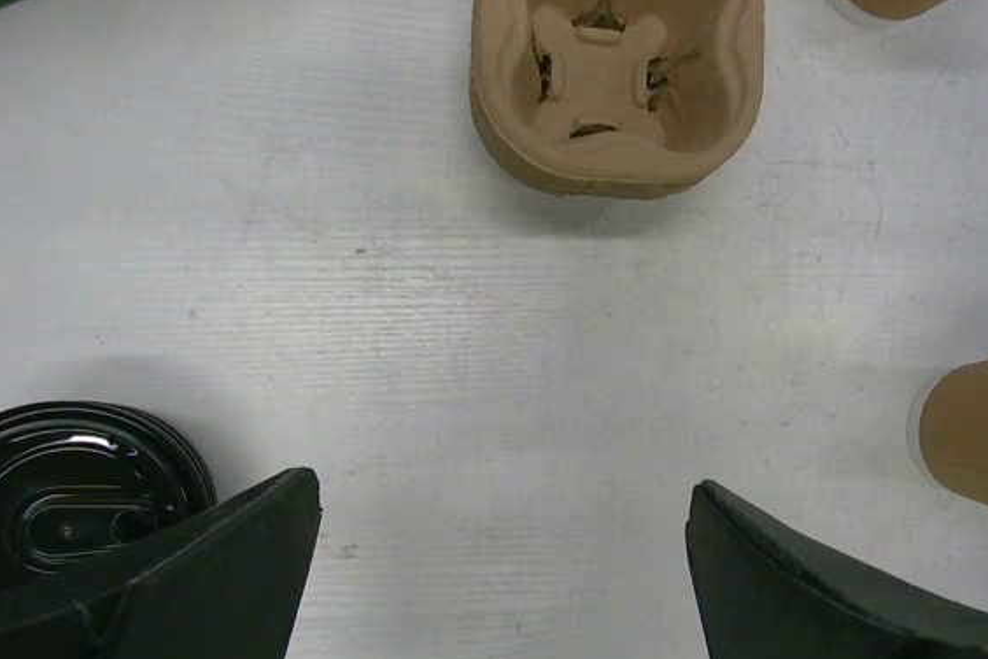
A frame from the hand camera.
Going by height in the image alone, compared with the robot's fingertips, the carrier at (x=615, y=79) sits higher.
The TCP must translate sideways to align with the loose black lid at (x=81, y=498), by 15.3 centimetres left.
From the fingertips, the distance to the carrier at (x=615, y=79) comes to 21.1 centimetres.
